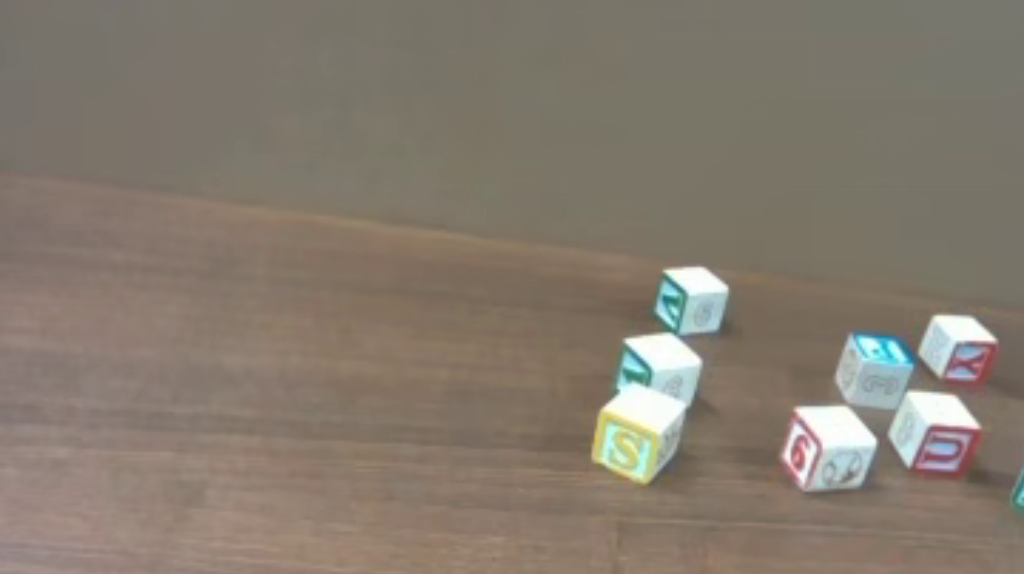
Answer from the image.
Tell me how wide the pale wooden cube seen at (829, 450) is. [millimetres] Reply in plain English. Around 41mm, I'd say.
